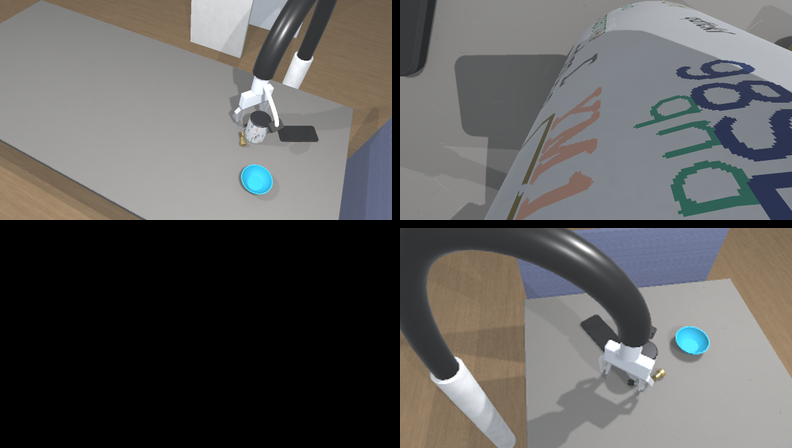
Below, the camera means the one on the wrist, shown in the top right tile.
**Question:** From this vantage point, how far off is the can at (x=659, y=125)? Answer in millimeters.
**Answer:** roughly 21 millimetres

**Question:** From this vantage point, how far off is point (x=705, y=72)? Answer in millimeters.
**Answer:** roughly 28 millimetres

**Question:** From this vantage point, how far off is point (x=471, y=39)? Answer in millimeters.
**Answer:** roughly 112 millimetres

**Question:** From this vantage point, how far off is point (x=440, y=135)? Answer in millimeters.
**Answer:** roughly 137 millimetres

